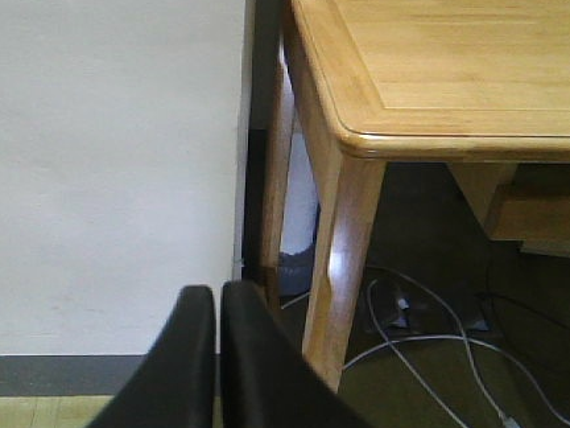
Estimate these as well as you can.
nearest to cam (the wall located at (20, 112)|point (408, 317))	the wall located at (20, 112)
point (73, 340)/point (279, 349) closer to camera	point (279, 349)
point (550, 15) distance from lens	74.0 cm
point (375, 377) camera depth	130.3 cm
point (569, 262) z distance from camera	162.3 cm
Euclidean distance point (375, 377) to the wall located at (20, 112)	85.4 cm
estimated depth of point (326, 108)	56.1 cm
